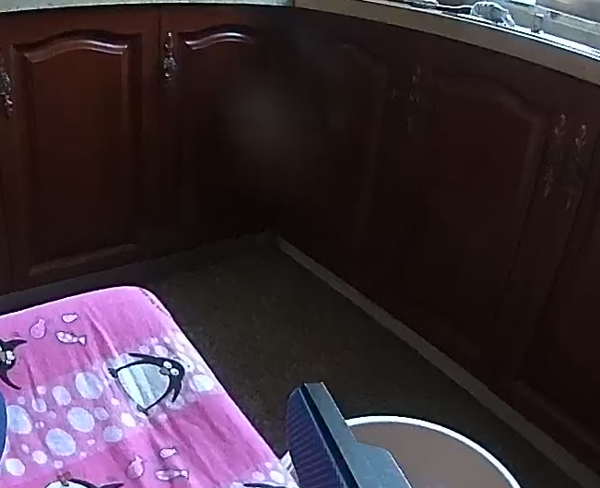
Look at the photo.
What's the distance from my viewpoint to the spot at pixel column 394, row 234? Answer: 1.391 m
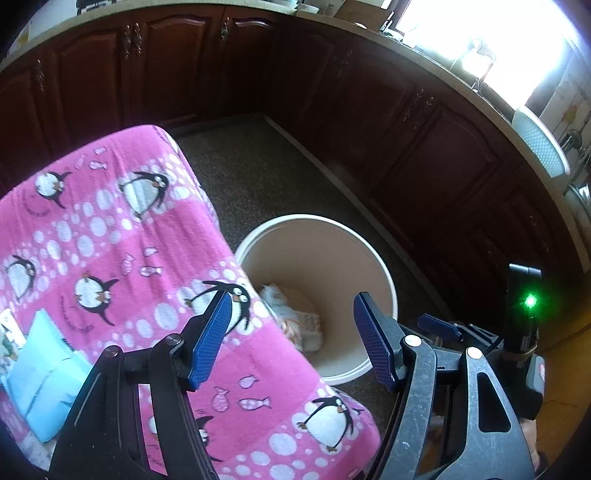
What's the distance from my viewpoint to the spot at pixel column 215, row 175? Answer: 0.994 m
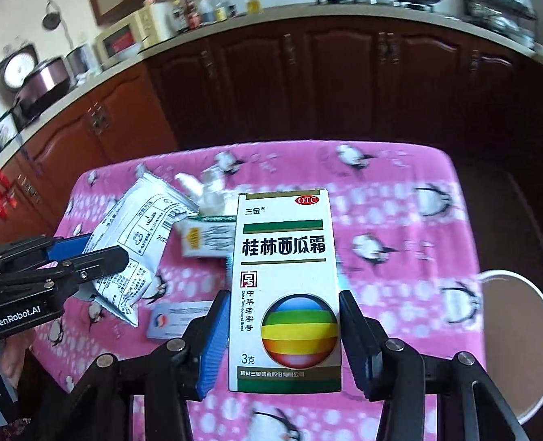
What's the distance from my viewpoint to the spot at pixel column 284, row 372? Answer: 0.087 m
